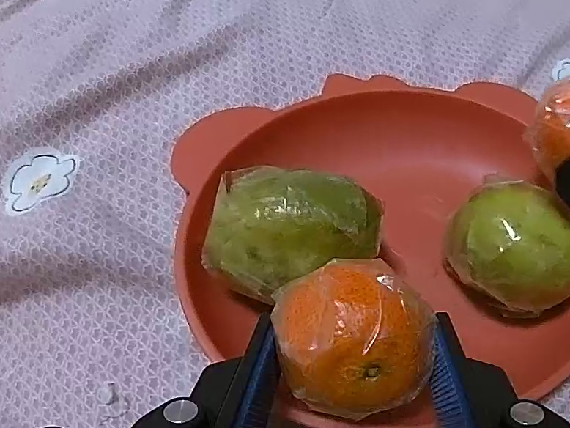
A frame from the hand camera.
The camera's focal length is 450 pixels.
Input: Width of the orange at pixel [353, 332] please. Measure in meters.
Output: Somewhere near 0.037 m.
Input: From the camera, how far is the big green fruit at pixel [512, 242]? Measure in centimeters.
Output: Approximately 13.2 cm.
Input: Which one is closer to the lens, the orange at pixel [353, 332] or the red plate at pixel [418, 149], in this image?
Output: The orange is the nearer one.
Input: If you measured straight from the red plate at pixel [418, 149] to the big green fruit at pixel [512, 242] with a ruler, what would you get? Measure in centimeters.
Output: Best guess: 6.6 cm.
